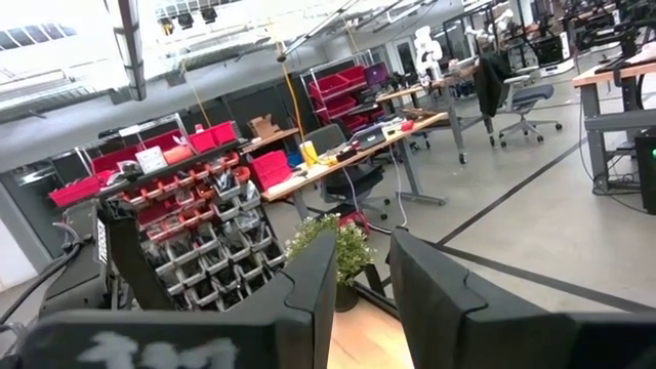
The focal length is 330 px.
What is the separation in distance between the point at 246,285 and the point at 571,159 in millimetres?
3034

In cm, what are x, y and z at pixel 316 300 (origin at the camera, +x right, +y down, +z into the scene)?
(-0.2, 2.1, 6.2)

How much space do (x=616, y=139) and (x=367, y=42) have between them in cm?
380.4

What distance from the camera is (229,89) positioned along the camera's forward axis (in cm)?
505.6

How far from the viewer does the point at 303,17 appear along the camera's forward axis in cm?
489.0

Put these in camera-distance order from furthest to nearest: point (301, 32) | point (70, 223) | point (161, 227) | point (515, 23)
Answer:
point (301, 32)
point (515, 23)
point (161, 227)
point (70, 223)

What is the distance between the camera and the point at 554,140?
357.7cm

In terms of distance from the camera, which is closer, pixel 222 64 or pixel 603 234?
pixel 603 234

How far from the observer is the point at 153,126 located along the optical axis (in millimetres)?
4131

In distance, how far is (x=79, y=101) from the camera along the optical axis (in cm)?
447.0

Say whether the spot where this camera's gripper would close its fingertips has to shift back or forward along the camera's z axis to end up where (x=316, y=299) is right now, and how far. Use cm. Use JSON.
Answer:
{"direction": "back", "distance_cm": 4.7}

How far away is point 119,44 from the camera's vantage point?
307.2 centimetres

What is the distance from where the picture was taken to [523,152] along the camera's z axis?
3.576 m

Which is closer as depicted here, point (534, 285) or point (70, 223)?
point (70, 223)

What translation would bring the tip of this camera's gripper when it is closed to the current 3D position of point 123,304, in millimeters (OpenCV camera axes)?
(-231, 108, 242)

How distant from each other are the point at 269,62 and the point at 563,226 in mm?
4540

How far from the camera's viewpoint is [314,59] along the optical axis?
536.5 centimetres

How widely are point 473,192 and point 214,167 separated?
2.313 meters

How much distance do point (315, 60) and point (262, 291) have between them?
18.682 ft

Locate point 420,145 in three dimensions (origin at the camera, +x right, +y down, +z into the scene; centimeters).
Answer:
(146.1, -66.9, 531.2)

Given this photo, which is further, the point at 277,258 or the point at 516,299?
the point at 277,258

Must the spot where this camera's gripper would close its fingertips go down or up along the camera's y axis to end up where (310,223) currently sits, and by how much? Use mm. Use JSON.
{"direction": "down", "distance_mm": 62}

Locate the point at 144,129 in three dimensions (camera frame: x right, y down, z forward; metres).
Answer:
(-2.286, -0.704, 4.059)

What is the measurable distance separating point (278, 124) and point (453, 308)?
5.370 metres

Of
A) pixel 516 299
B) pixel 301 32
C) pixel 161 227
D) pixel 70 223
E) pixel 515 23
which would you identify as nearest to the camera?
pixel 516 299

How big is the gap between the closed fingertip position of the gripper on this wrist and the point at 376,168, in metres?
3.269

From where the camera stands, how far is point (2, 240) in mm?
4426
